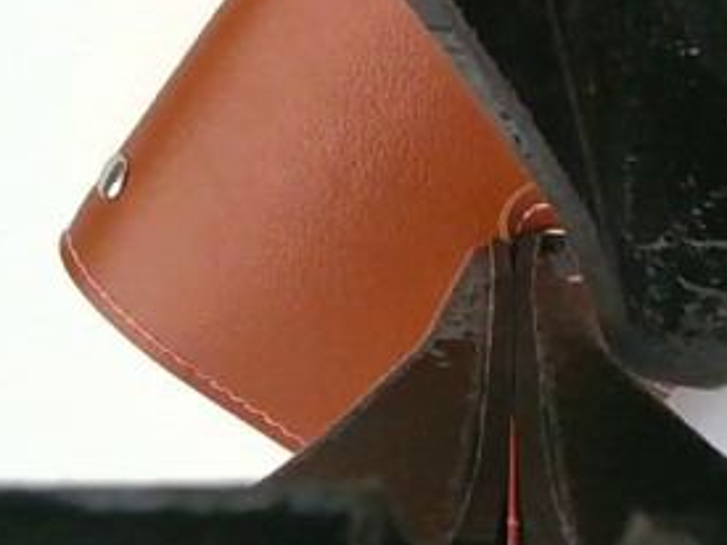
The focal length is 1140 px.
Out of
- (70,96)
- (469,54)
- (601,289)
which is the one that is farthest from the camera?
(70,96)

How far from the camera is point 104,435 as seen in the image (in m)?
0.20

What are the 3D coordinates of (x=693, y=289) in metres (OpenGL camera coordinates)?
(0.032, -0.002, -0.107)

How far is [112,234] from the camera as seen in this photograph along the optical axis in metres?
0.16

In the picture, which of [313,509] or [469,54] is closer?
[313,509]

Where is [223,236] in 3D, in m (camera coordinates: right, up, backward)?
(-0.018, 0.005, -0.158)

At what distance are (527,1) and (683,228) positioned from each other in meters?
0.03

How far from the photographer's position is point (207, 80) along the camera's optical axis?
15.3cm

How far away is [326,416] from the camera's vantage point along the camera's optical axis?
0.17 meters

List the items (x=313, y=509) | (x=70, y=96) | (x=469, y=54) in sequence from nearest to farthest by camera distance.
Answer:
(x=313, y=509) → (x=469, y=54) → (x=70, y=96)

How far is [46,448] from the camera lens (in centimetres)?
20.6

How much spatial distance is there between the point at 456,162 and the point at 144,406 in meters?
0.08

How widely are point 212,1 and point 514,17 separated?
91 mm

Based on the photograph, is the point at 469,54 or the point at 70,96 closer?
the point at 469,54

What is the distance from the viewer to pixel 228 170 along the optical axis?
0.510 ft

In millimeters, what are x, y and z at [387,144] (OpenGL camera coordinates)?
(3, 17, -152)

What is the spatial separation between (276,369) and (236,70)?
4.1cm

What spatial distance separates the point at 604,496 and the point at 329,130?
3.47 inches

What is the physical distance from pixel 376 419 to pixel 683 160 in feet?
0.11

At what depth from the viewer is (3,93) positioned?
178 mm

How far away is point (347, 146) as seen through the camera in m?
0.15

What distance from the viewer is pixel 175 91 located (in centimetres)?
15.5
